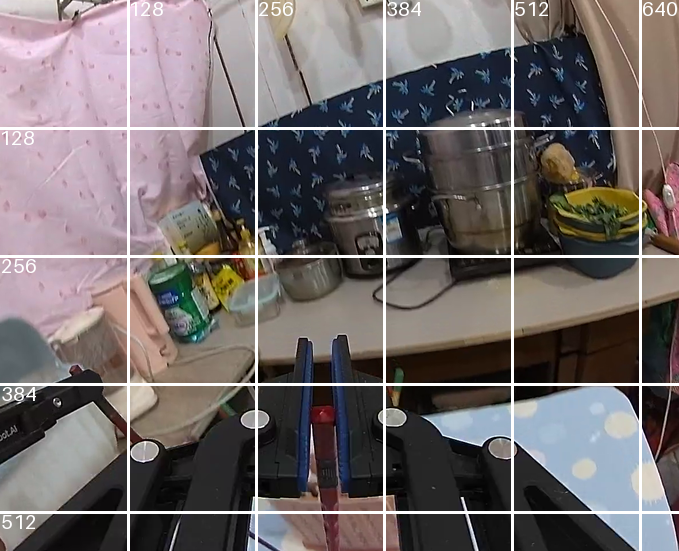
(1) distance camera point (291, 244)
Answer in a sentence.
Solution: The z-distance from the camera to point (291, 244) is 137.3 centimeters.
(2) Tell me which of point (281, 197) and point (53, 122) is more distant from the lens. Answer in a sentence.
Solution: Comparing point (53, 122) and point (281, 197), the more distant object is point (281, 197).
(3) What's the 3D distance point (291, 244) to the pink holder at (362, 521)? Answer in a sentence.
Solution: The Euclidean distance from point (291, 244) to the pink holder at (362, 521) measures 115.6 centimeters.
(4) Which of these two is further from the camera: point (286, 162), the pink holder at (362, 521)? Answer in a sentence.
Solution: Between point (286, 162) and the pink holder at (362, 521), the greater distance from the camera belongs to point (286, 162).
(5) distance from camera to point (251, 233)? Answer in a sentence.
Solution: Point (251, 233) has a depth from the camera of 118.7 centimeters.
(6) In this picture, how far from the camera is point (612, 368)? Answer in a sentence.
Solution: The camera sees point (612, 368) at a depth of 72.4 centimeters.
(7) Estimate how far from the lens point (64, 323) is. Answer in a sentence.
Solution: Relative to the camera, point (64, 323) sits at a depth of 60.2 centimeters.
